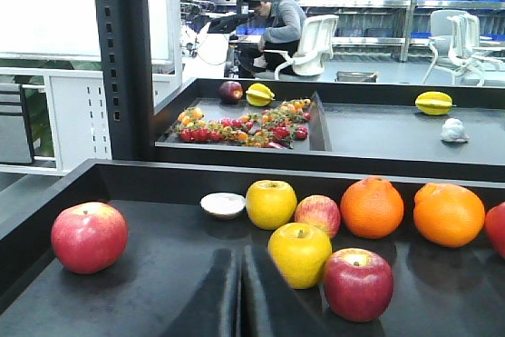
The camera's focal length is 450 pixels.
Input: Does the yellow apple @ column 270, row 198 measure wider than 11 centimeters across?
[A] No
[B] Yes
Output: [A]
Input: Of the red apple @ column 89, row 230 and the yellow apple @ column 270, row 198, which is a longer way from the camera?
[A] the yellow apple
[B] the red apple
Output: [A]
